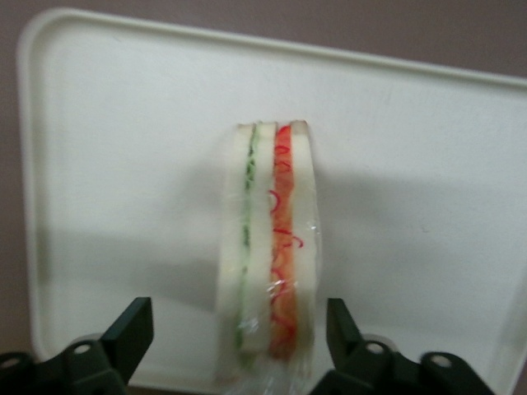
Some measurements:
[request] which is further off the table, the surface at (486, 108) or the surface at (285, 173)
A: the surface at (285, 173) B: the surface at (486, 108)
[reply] A: the surface at (285, 173)
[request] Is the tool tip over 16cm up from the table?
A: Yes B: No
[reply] B: No
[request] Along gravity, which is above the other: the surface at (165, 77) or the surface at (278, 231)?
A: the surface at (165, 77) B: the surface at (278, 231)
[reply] B: the surface at (278, 231)
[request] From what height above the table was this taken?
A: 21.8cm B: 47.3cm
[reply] A: 21.8cm
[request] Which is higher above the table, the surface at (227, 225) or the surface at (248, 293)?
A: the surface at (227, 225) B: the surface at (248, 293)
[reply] B: the surface at (248, 293)
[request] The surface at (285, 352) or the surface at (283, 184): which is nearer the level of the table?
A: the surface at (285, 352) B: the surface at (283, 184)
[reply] B: the surface at (283, 184)
